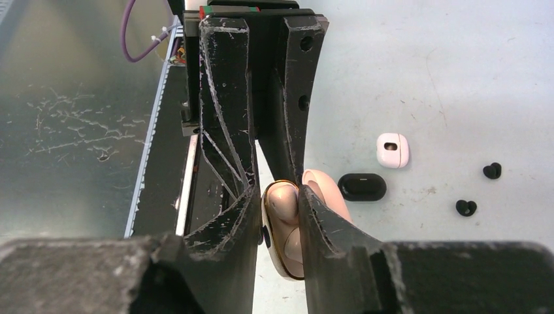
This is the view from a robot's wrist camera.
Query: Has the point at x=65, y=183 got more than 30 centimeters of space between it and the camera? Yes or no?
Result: yes
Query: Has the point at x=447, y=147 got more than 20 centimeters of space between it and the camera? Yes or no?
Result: yes
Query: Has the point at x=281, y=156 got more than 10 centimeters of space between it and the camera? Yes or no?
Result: yes
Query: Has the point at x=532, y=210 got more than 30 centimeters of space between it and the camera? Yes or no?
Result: yes
